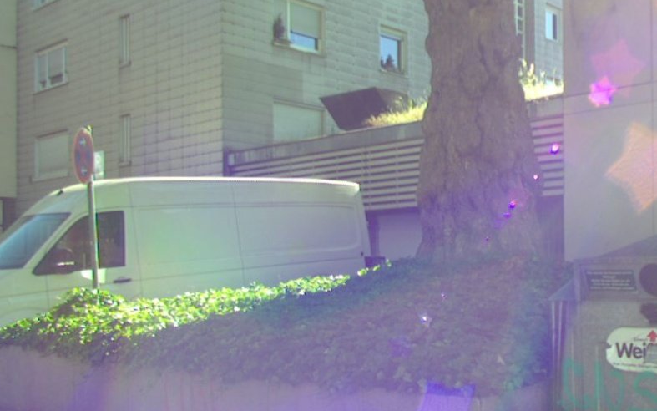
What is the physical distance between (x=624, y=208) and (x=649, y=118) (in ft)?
4.70

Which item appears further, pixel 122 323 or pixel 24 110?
pixel 24 110

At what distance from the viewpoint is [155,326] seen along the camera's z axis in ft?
24.5

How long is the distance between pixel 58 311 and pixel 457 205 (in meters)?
4.43

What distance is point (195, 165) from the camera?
869 inches

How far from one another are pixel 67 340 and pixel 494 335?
4.43 meters

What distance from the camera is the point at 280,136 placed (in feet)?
74.6

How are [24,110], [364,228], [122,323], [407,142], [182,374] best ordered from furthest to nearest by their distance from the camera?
[24,110], [407,142], [364,228], [122,323], [182,374]

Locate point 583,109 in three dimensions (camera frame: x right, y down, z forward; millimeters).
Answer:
(4262, -1579, 13554)

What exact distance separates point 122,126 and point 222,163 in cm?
527

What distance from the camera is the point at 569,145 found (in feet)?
45.1

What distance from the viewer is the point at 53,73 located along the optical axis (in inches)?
1133

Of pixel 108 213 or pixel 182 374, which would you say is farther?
pixel 108 213

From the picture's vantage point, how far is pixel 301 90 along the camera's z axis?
23086mm

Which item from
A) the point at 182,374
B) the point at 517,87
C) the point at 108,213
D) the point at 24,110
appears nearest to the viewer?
the point at 182,374

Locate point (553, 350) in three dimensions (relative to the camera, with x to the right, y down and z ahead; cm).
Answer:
(146, 91, 522)

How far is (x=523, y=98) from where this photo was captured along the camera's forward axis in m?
9.65

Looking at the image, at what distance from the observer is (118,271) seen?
1121cm

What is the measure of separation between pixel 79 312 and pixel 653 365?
6.41 m

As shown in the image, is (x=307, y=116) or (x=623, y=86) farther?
(x=307, y=116)

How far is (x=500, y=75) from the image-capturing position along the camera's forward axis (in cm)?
944

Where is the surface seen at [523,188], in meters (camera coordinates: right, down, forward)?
(2.27, -0.20, 9.50)

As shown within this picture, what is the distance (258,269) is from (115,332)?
4937mm
